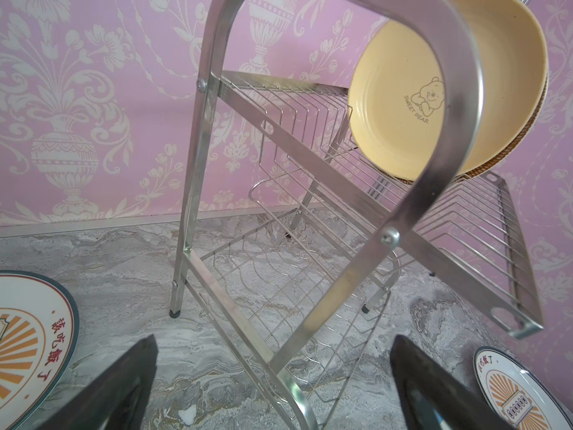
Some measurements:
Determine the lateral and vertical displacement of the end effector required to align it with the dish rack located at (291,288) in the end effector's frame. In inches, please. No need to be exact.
1 inch right, then 11 inches down.
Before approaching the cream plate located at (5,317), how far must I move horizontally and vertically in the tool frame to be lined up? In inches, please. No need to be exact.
13 inches left, then 6 inches down.
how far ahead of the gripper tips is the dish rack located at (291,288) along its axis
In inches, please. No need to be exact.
Approximately 12 inches.
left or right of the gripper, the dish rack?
Right.
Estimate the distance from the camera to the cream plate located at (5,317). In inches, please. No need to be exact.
Approximately 12 inches.
